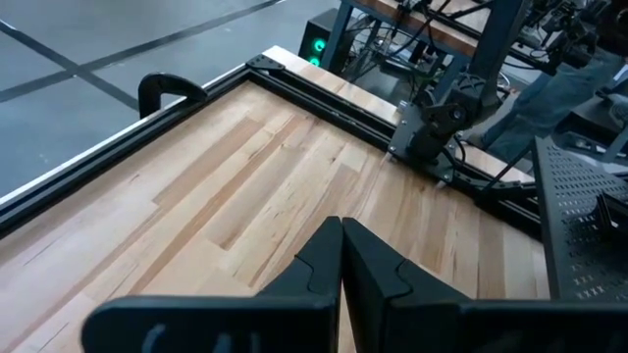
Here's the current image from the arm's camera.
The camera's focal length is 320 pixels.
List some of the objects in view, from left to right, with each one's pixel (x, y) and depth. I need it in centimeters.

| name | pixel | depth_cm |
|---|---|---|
| black box with green light | [317, 31] | 192.0 |
| black perforated metal panel | [583, 264] | 29.9 |

